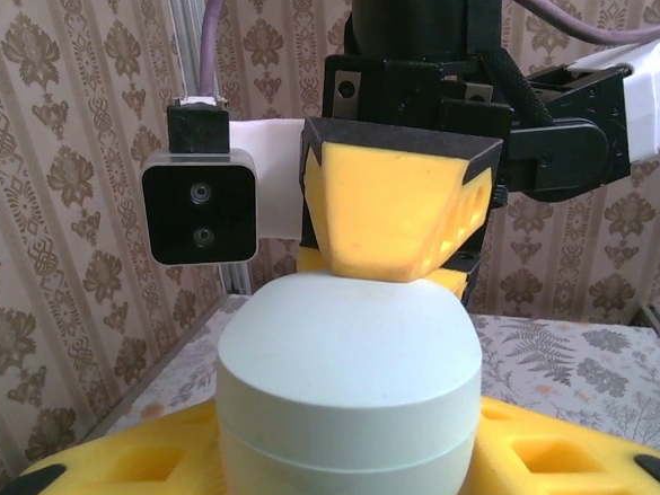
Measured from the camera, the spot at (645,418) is 0.495 meters away.
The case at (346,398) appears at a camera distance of 0.051 meters.
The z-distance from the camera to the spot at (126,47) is 0.602 meters.
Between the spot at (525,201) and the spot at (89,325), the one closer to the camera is the spot at (89,325).
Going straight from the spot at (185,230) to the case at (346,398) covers 0.128 meters.
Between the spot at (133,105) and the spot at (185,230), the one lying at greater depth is the spot at (133,105).
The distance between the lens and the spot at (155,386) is 0.614 meters.
